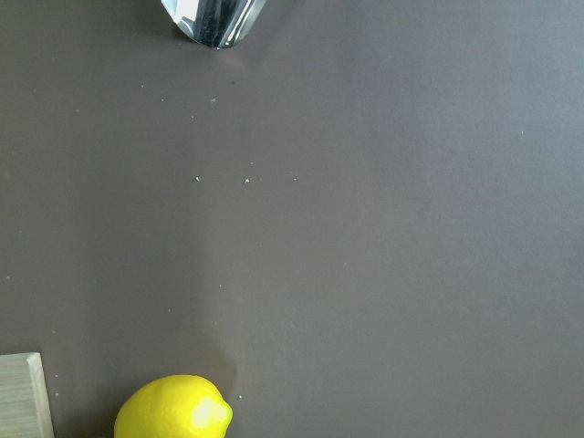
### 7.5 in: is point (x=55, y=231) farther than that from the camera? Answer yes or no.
yes

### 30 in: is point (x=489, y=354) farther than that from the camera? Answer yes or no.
no

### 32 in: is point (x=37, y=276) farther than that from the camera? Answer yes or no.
no

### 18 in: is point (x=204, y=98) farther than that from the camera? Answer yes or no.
no

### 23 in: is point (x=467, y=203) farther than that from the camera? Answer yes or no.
no

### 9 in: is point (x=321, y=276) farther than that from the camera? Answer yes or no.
yes

